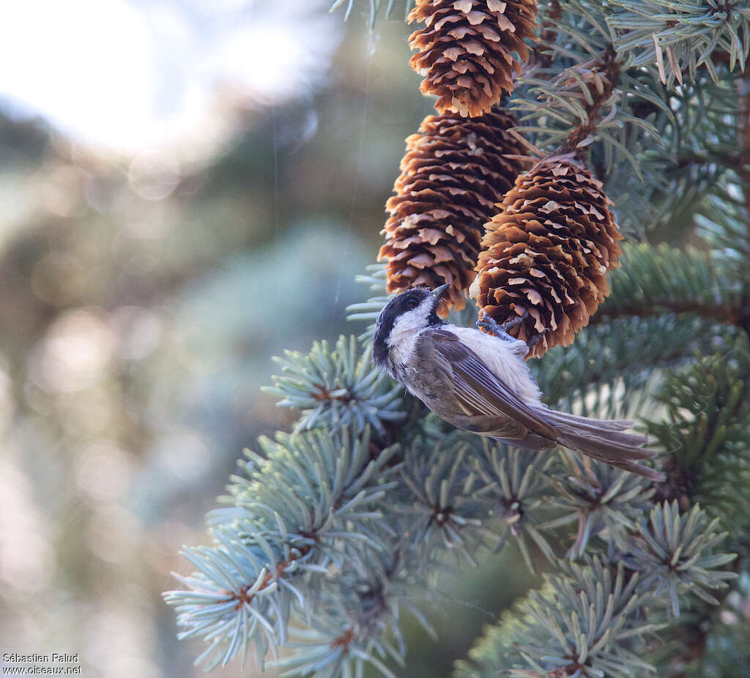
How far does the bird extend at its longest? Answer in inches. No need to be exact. 4 inches
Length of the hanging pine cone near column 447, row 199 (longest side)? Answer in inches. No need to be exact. 3 inches
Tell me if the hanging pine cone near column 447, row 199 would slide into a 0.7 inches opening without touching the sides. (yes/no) no
